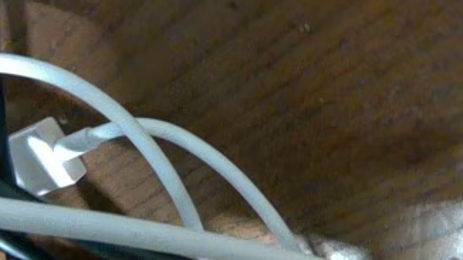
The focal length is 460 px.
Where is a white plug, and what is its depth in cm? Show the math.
Location: (48, 172)
Edge pixels: (27, 127), (57, 188)
Apparent size = sqrt((57 - 27)^2 + (188 - 127)^2) = 68 px
Physical size: about 1.4 cm
Depth = focal length * physical size / apparent size = 460 * 1.4 / 68 = 9.5 cm
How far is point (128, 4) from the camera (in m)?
0.078
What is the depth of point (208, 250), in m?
0.063
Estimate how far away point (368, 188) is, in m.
0.083
